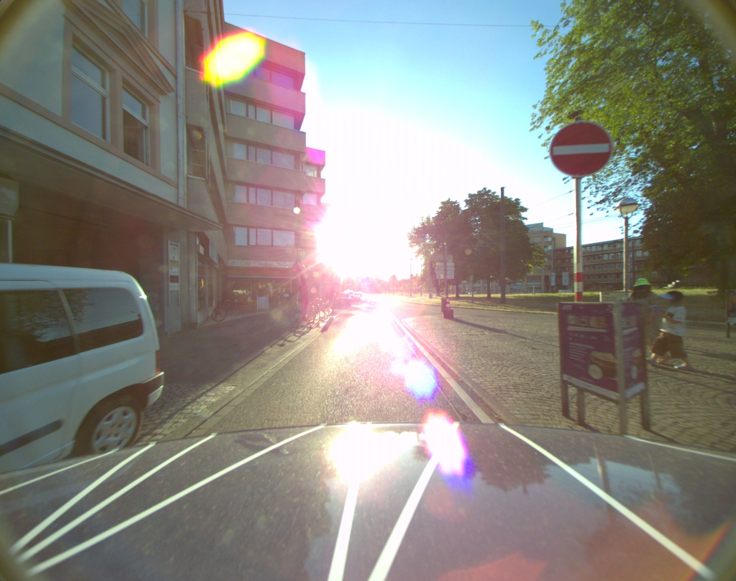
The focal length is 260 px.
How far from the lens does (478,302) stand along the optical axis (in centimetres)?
2744

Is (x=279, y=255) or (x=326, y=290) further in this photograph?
(x=326, y=290)

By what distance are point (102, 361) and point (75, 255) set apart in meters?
9.70

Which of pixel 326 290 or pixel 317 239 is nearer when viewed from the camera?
pixel 317 239

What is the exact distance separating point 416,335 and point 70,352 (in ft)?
27.3

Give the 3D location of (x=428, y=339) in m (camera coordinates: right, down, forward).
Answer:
(1.87, 1.48, 8.28)

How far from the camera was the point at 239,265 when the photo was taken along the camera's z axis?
23.1m

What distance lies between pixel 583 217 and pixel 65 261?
13.5 m

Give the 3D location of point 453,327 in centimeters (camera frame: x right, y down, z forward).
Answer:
(352, 141, 1075)

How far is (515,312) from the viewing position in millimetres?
17532

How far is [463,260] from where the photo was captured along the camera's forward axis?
34.5 meters

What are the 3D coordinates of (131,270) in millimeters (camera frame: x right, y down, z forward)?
(-7820, -761, 8501)

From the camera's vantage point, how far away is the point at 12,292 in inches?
73.5

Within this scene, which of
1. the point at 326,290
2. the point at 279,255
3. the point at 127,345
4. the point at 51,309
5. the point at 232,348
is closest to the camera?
the point at 51,309

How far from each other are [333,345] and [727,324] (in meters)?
10.5

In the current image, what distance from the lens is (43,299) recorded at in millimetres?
1986

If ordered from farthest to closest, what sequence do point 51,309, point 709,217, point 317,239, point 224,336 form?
point 317,239
point 709,217
point 224,336
point 51,309

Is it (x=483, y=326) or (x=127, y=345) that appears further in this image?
(x=483, y=326)

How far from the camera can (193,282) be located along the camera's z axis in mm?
9634

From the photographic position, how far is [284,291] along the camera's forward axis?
30719 millimetres

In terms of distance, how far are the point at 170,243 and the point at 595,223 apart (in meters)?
10.7

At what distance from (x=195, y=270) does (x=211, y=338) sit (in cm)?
279

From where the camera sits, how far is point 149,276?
8.19 meters
